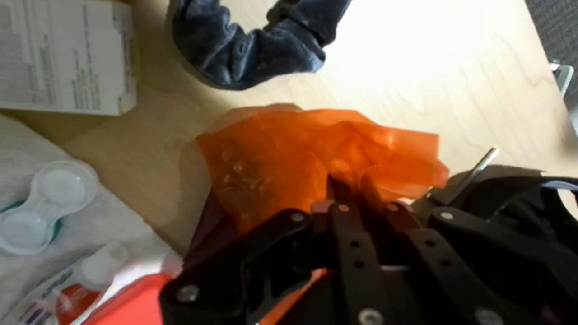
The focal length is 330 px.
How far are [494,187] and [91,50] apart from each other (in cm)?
24.9

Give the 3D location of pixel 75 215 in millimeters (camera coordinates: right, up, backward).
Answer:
(-131, -32, -202)

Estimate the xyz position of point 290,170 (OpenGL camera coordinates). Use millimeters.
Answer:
(0, -4, -179)

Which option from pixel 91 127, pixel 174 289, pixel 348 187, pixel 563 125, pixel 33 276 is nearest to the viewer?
pixel 174 289

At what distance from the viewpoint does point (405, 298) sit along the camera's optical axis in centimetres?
8.6

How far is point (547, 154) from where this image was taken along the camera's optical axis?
0.837 feet

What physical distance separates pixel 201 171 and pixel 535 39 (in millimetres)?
236

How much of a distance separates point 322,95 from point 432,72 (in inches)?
2.93

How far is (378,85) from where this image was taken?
212 millimetres

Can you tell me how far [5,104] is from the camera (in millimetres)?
148

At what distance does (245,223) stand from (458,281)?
0.440 feet

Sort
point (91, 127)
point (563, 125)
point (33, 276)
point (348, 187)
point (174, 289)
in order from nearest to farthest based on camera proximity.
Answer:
point (174, 289)
point (348, 187)
point (91, 127)
point (33, 276)
point (563, 125)

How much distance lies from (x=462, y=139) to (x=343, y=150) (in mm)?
122

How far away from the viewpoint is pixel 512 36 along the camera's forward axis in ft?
0.71

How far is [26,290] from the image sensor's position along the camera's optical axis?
0.704ft

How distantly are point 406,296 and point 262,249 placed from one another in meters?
0.04

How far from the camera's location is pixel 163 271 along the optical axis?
0.746 ft

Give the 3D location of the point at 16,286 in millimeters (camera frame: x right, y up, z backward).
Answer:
(-176, -79, -213)

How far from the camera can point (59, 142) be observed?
19.0 cm

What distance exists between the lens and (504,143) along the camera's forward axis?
24.5 centimetres

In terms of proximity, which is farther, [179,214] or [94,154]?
[179,214]

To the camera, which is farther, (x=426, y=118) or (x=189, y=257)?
(x=426, y=118)

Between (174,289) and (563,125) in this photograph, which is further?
(563,125)
